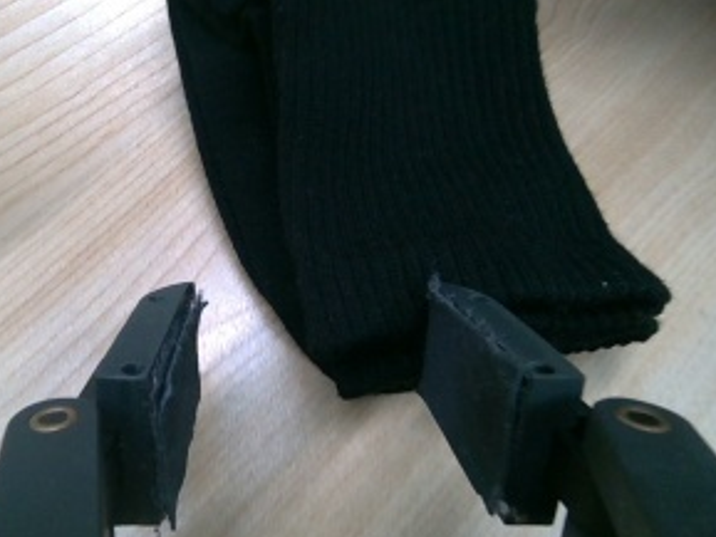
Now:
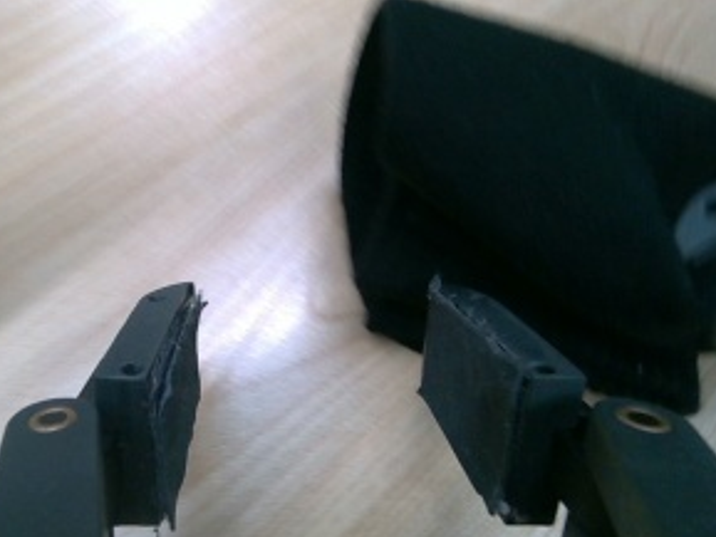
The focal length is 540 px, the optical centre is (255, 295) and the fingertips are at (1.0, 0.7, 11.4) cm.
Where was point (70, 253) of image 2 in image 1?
[14, 225]
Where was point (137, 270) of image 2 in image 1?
[80, 239]
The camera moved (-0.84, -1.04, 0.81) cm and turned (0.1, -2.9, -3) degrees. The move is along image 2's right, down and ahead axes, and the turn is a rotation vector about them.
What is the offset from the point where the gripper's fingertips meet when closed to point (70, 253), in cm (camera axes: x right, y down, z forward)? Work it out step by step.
Match in image 1: (14, 225)
Lens distortion: small
Without the rotation = (14, 225) rotated by (-0.1, 2.9, 3) degrees = (50, 216)
Shift in y = 216 - 253 = -37 px
Pixels from centre = 216 - 295 = -79 px
Depth = (focal length * move down - pixels from centre * move ahead) / shift = (540 * (-1.04) - (-79) * 0.81) / (-37) = (-561.6 - (-63.99)) / (-37) = -497.61 / (-37) = 13.4 cm
Right of the camera = (x - centre x) * depth / focal length = (70 - 255) * 13.4 / 540 = -4.6 cm
Down from the camera = (y - centre y) * depth / focal length = (253 - 295) * 13.4 / 540 = -1.0 cm
From the fingertips = (right, down, depth) - fingertips = (-4.6, -1.0, 13.4) - (1.0, 0.7, 11.4) = (-5.6, -1.7, 2.0) cm
Between the fingers? no
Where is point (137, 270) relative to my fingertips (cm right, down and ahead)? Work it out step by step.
Match in image 1: (80, 239)
Lens distortion: small
Without the rotation = (80, 239) rotated by (-0.1, 2.9, 3) degrees = (113, 233)
Shift in y = 233 - 270 = -37 px
Pixels from centre = 233 - 295 = -62 px
Depth = (focal length * move down - pixels from centre * move ahead) / shift = (540 * (-1.04) - (-62) * 0.81) / (-37) = (-561.6 - (-50.22)) / (-37) = -511.38 / (-37) = 13.8 cm
Right of the camera = (x - centre x) * depth / focal length = (137 - 255) * 13.8 / 540 = -3.0 cm
Down from the camera = (y - centre y) * depth / focal length = (270 - 295) * 13.8 / 540 = -0.6 cm
From the fingertips = (right, down, depth) - fingertips = (-3.0, -0.6, 13.8) - (1.0, 0.7, 11.4) = (-4.0, -1.3, 2.4) cm
Between the fingers? no
